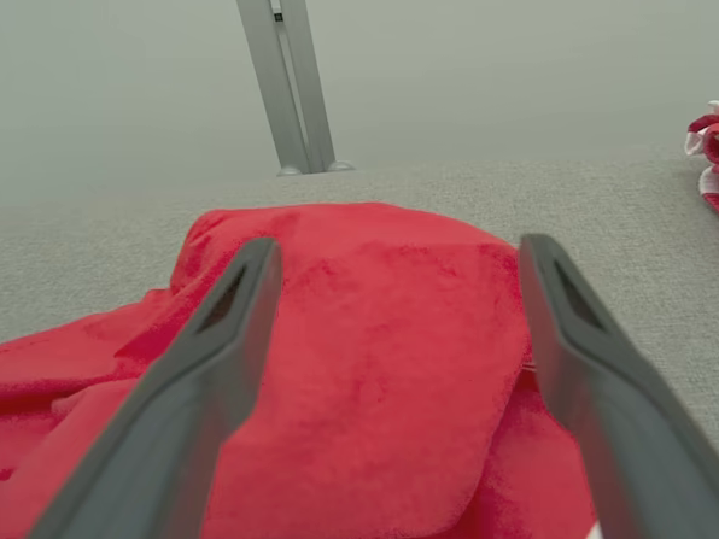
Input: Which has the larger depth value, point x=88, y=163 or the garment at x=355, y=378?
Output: point x=88, y=163
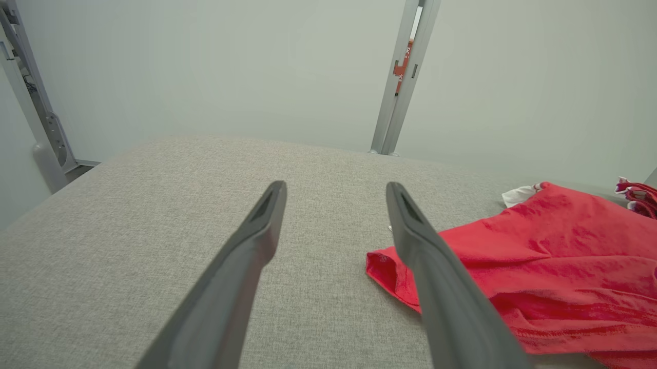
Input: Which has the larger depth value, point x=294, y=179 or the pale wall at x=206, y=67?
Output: pale wall at x=206, y=67
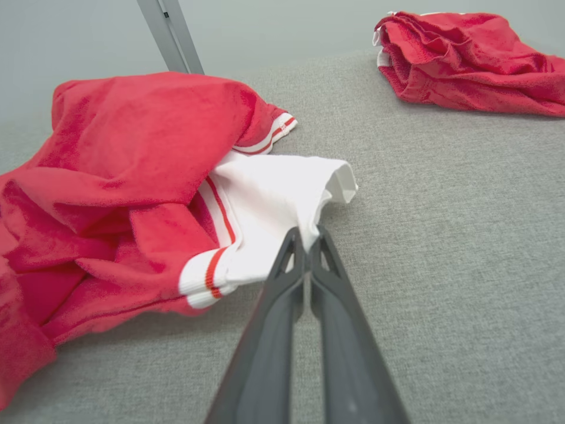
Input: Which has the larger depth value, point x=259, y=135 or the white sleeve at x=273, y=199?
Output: point x=259, y=135
